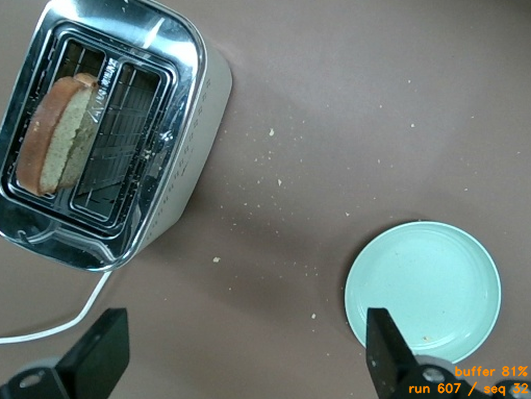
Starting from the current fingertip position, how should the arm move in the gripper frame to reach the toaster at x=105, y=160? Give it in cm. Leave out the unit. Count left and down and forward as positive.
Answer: [+15, -5, +23]
